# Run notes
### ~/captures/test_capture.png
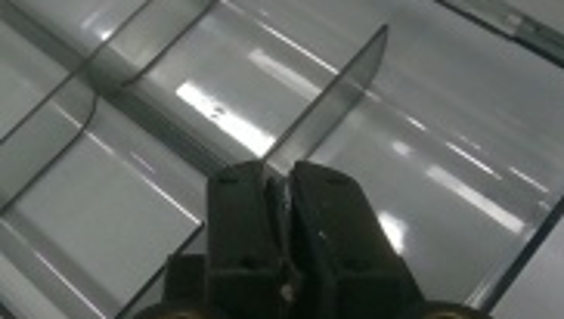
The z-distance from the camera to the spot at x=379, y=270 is 3.0 inches.
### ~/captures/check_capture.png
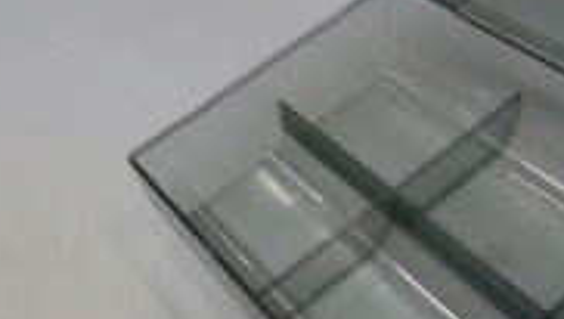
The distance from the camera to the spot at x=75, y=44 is 13.4 inches.
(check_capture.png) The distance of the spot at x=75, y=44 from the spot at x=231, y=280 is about 7.6 inches.
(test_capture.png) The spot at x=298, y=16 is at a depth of 8.6 inches.
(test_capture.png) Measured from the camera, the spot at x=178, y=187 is 7.7 inches away.
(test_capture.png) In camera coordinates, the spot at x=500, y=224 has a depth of 7.4 inches.
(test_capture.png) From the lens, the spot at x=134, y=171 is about 7.8 inches away.
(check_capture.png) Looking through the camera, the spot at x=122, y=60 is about 12.9 inches away.
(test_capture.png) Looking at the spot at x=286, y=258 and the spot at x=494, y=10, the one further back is the spot at x=494, y=10.
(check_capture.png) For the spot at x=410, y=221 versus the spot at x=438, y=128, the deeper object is the spot at x=438, y=128.
